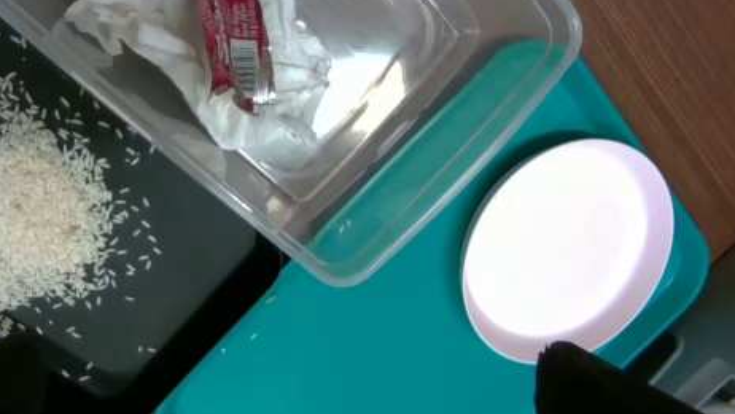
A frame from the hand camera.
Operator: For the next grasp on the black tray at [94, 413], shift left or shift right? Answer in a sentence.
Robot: In the photo, the black tray at [94, 413] is found to the left of the gripper.
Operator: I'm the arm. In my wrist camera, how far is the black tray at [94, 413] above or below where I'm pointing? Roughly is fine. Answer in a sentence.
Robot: In the gripper frame, the vertical correction needed to align with the black tray at [94, 413] is 9 inches down.
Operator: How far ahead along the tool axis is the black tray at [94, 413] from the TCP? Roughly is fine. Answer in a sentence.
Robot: The remaining forward travel before the fingers are even with the black tray at [94, 413] is 7 inches.
